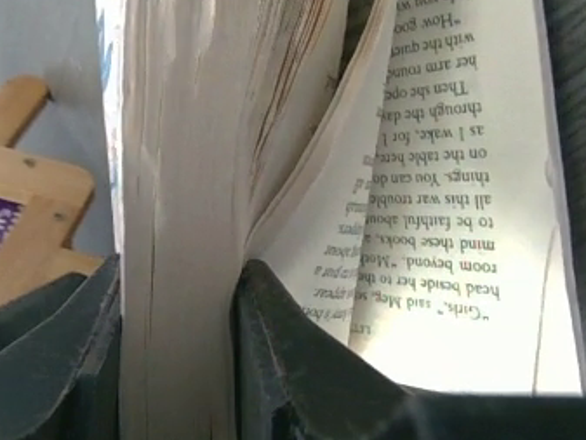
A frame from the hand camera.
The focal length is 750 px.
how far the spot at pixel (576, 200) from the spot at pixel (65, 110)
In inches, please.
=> 13.6 inches
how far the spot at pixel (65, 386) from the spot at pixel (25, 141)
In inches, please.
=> 19.8 inches
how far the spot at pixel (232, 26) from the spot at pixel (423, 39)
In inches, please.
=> 2.6 inches
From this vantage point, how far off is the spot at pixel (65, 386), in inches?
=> 3.1 inches
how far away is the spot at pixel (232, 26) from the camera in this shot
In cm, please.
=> 11.9 centimeters
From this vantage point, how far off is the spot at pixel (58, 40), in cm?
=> 42.0 centimeters
